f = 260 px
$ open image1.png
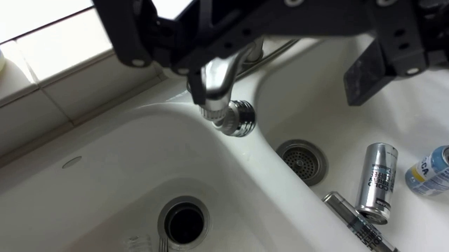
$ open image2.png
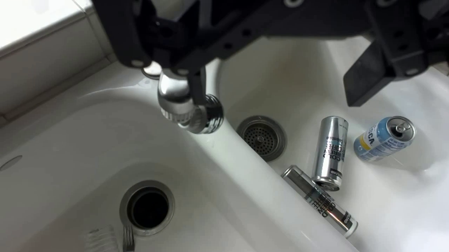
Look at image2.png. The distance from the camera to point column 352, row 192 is 368 millimeters.
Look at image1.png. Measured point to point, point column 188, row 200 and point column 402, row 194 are 310 millimeters apart.
